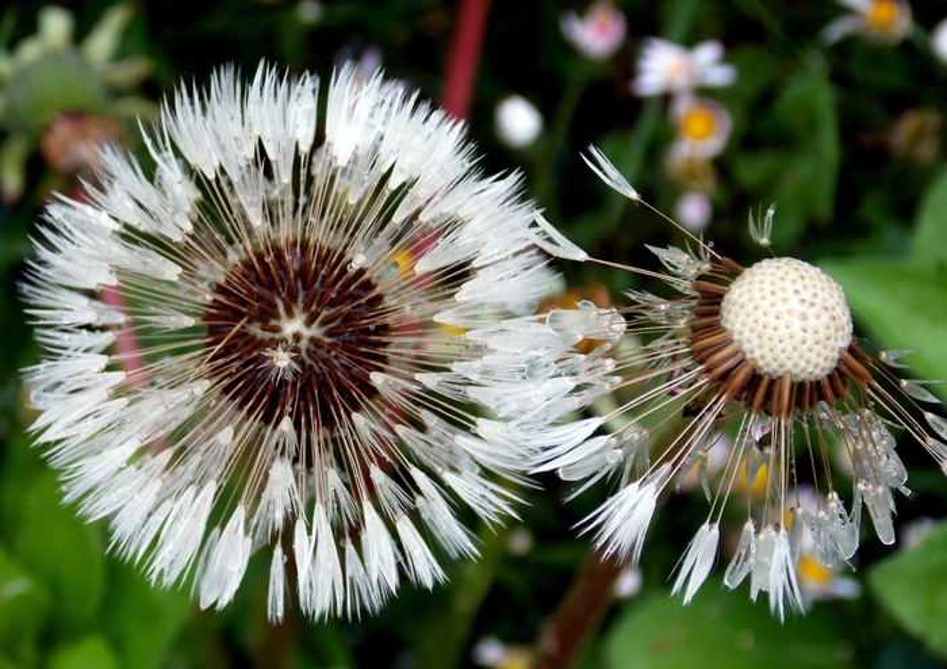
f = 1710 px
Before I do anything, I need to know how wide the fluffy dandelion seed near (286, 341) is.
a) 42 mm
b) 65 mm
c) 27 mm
a
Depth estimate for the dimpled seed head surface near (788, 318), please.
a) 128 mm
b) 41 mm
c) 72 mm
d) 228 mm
a
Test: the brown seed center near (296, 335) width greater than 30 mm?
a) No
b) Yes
a
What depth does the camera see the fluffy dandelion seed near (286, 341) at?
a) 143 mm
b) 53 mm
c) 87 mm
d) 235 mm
a
